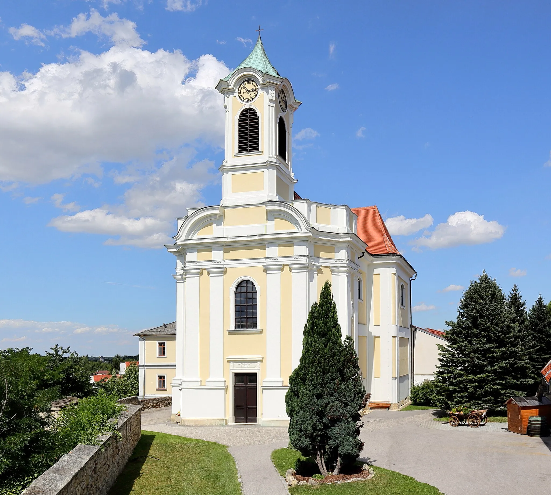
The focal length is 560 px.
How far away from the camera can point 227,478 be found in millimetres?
14039

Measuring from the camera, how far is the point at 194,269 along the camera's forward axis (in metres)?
26.1

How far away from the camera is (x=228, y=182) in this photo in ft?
90.3

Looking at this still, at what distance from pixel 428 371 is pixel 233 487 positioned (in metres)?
25.6

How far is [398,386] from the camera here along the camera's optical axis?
31.0 metres

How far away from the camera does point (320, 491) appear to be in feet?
40.2

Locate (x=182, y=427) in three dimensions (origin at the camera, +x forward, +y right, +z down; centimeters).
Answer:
(2420, -402, 775)

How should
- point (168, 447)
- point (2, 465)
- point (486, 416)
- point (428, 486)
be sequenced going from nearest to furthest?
point (2, 465), point (428, 486), point (168, 447), point (486, 416)

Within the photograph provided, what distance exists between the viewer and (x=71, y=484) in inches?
326

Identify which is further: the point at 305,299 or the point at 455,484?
the point at 305,299

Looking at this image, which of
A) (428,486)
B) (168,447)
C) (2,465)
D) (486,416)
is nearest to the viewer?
(2,465)

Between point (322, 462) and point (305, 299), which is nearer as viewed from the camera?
point (322, 462)

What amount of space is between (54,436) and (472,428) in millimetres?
17845

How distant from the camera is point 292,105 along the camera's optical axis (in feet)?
96.2

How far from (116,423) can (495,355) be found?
1845 cm

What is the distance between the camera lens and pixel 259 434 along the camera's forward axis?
21719 mm

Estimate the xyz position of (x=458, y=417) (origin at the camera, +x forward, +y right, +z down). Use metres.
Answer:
(23.59, 7.67, 7.14)

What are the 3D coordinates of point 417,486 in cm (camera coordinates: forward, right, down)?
(1270, 322, 541)

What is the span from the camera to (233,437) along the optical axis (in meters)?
21.1

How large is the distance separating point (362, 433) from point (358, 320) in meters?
8.00

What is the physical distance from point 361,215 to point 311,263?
12.3 metres

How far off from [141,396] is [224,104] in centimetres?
2419

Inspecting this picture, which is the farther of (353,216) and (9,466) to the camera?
(353,216)
